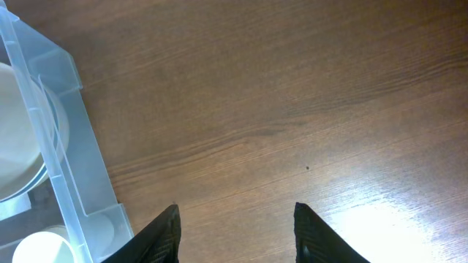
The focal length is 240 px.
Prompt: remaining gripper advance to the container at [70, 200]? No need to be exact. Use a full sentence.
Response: The along-axis distance from the fingertips to the container at [70, 200] works out to 13 centimeters.

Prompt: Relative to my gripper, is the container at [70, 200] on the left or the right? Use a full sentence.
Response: The lateral correction needed for the container at [70, 200] is to the left.

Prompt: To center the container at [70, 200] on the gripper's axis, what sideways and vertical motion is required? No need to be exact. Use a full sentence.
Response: The sideways and vertical offset from the gripper's axis to the container at [70, 200] is 18 centimeters to the left and 11 centimeters down.

